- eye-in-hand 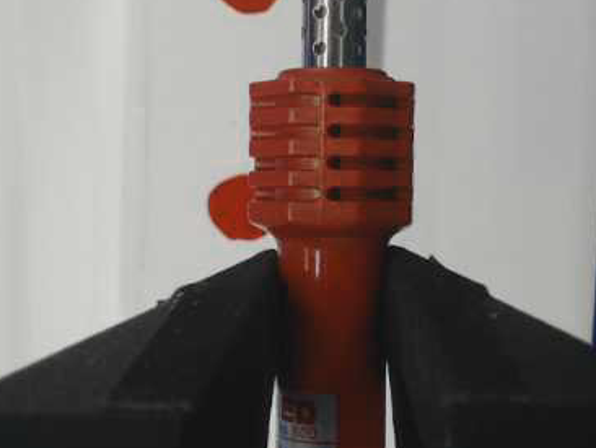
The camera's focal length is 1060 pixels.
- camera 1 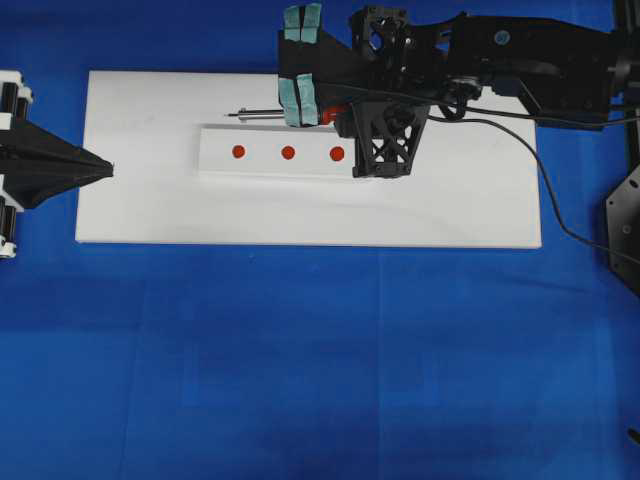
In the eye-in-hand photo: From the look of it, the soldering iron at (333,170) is 15 centimetres from the camera.
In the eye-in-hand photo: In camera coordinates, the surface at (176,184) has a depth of 31 centimetres.
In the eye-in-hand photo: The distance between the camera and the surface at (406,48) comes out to 32 centimetres.
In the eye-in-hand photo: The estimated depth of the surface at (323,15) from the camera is 15 centimetres.
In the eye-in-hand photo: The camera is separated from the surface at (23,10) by 31 centimetres.
